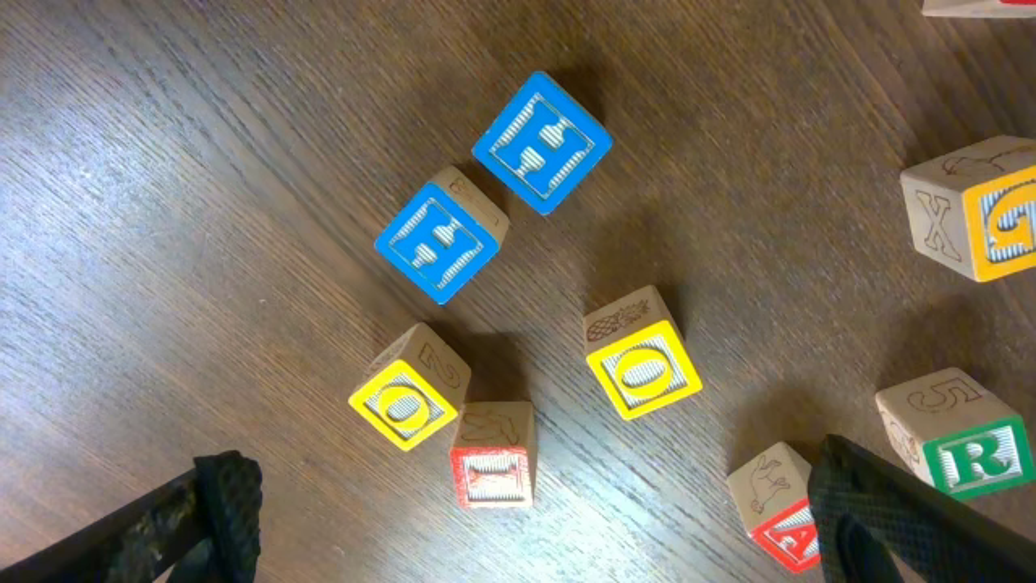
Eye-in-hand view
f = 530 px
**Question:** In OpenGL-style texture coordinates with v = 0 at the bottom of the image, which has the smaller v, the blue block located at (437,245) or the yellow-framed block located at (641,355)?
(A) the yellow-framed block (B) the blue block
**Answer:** A

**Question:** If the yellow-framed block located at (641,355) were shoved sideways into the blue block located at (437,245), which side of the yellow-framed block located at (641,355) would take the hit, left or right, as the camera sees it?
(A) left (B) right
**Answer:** A

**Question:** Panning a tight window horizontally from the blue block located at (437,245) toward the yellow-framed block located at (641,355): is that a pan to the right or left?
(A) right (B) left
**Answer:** A

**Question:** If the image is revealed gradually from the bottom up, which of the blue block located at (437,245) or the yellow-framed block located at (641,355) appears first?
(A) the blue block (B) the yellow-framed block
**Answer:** B

